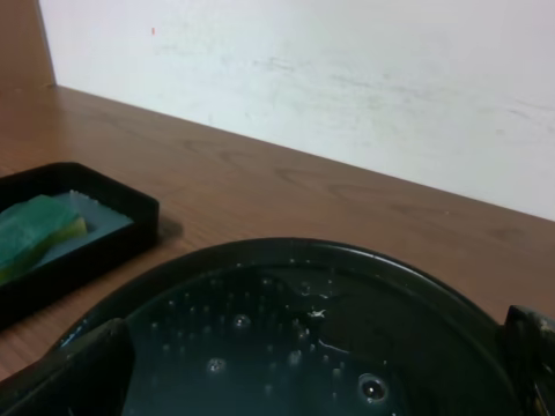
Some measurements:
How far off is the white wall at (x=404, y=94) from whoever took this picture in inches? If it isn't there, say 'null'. ~21.3 inches
